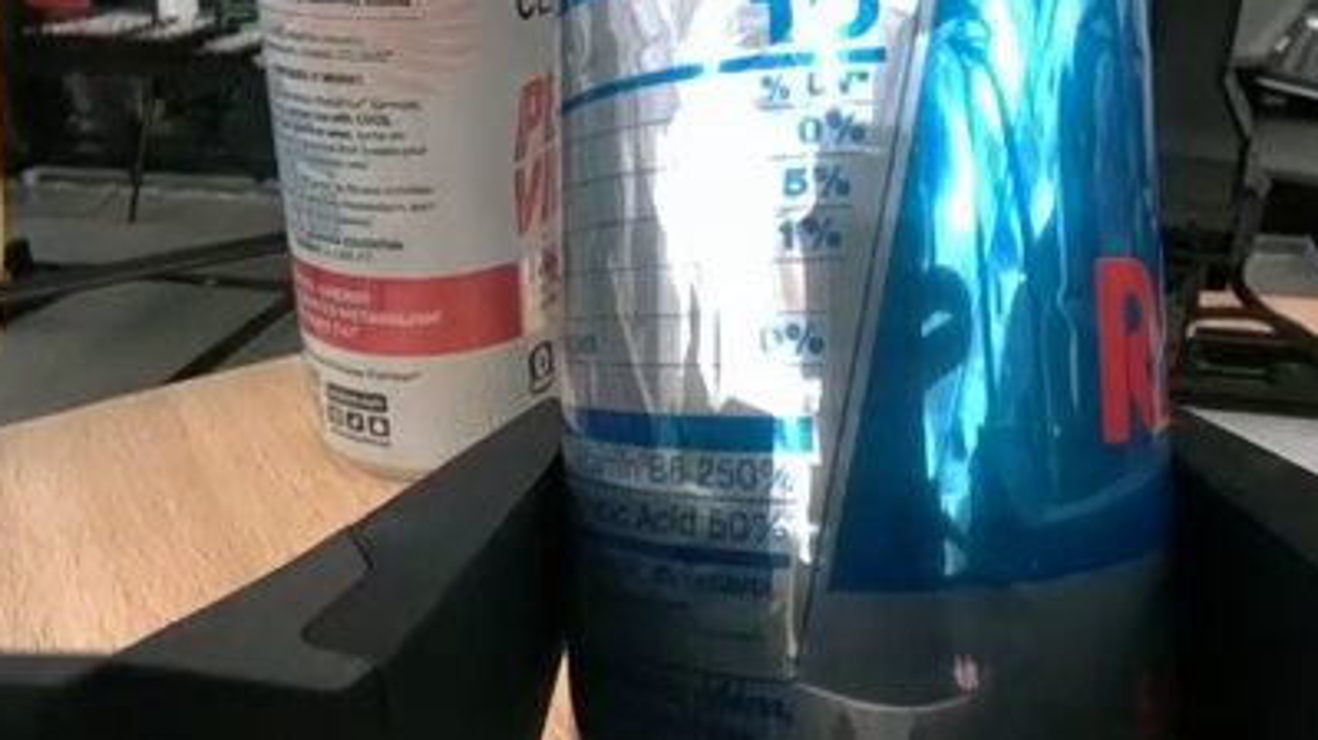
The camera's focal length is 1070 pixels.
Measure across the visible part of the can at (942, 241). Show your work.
Real span ~ 4.7 cm
Opposite edges: (566, 252), (1157, 236)
Span in the image = sqrt((1157 - 566)**2 + (252 - 236)**2) = 591 px
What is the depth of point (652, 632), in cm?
8.0
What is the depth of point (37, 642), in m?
0.176
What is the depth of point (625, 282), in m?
0.082
